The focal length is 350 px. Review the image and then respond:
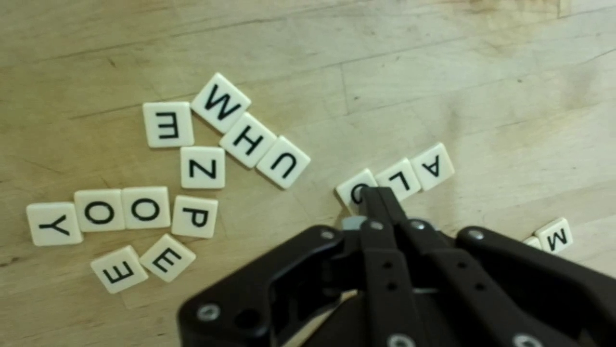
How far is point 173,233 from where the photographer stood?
16.5 cm

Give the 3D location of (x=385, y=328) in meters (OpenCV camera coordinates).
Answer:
(0.015, 0.031, 0.072)

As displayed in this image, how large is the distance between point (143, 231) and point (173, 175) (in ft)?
0.101

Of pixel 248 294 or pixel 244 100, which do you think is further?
pixel 244 100

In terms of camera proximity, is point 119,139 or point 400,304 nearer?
point 400,304

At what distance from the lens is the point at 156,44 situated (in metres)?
0.142

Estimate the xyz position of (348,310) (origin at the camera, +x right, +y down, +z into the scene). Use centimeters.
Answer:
(0.9, 3.4, 8.9)

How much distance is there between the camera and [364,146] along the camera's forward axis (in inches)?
6.70

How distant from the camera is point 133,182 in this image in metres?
0.156

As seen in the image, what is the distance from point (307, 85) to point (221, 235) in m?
0.081

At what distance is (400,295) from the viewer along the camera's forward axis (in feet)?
0.276

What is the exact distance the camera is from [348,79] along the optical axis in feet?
0.524

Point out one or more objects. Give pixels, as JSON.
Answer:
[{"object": "mostly hidden tile", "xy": [533, 242]}]

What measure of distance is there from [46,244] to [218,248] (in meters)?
0.072

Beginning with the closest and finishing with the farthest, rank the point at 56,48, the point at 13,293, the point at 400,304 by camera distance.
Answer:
the point at 400,304 → the point at 56,48 → the point at 13,293

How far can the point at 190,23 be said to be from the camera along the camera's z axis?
5.60 inches

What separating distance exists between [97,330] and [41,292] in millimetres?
31

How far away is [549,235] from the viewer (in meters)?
0.201
